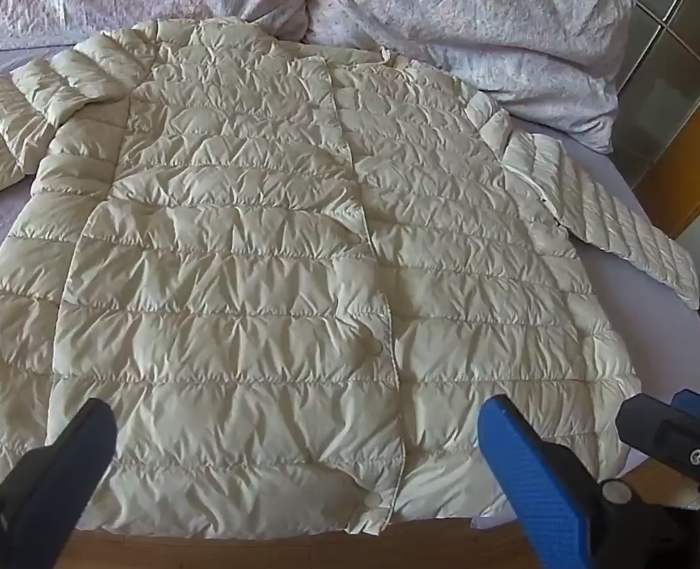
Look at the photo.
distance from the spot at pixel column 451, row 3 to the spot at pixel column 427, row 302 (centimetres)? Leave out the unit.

48.2

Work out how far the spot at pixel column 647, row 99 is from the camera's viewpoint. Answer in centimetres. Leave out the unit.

122.6

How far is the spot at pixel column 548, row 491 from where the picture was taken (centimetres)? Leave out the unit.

7.7

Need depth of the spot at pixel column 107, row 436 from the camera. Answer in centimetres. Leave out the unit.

9.3

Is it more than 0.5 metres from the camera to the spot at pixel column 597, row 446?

no

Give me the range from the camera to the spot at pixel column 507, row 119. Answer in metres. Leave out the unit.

0.559

